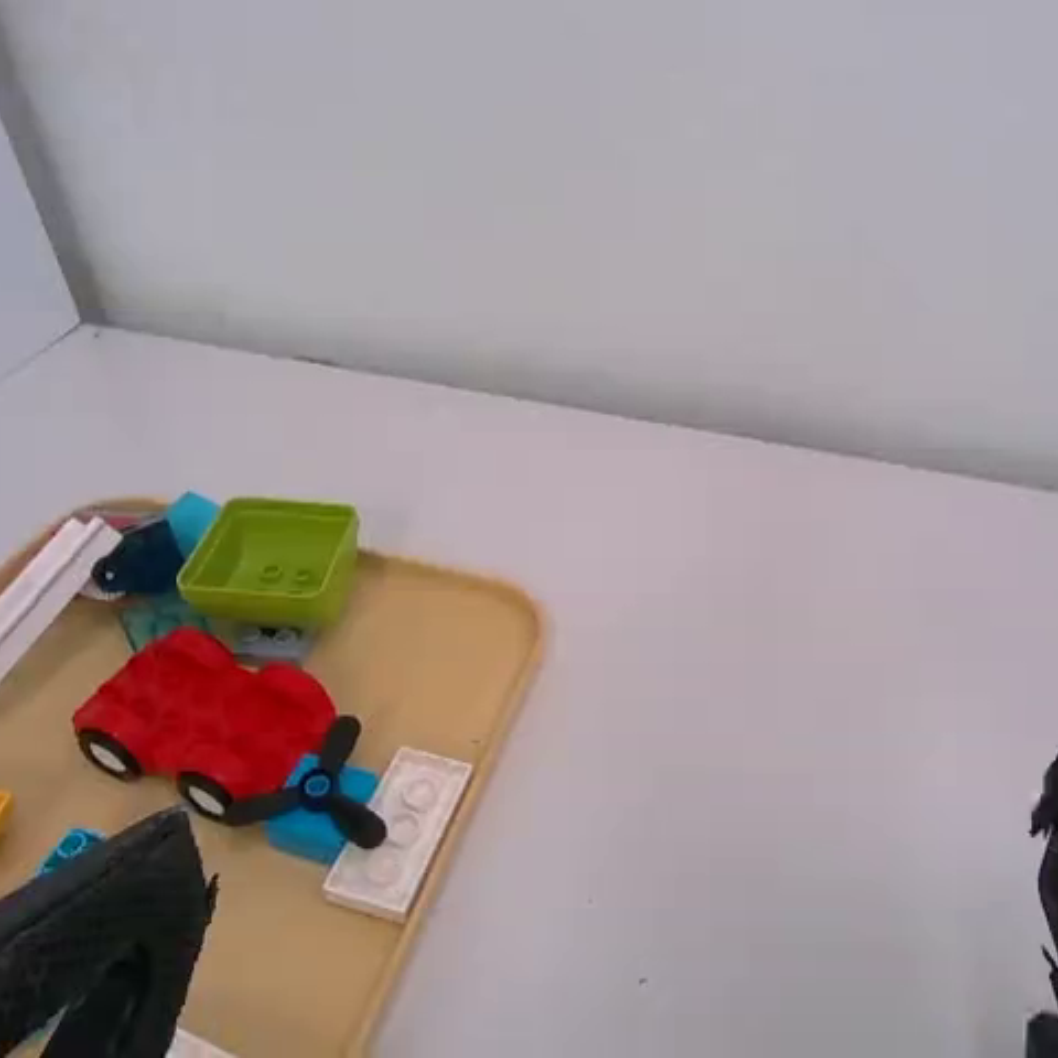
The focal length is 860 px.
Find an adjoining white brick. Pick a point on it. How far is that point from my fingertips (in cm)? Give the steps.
Where the fingertips would meet: pixel (622, 850), depth ≈ 9.5 cm
Adjoining white brick: pixel (419, 787), depth ≈ 34.1 cm
Forward = object depth − fingertip depth = 34.1 − 9.5 = 24.6 cm
Right of the fingertips ≈ -7.9 cm
Down from the fingertips ≈ 6.5 cm
Straight-line distance = √(forward² + right² + down²) = √(24.6² + (-7.9)² + 6.5²) = 26.6 cm
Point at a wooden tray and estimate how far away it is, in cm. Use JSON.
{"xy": [430, 655], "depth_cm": 40.4}
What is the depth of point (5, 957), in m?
0.065
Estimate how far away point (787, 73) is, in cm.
44.4
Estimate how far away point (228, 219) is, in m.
0.574
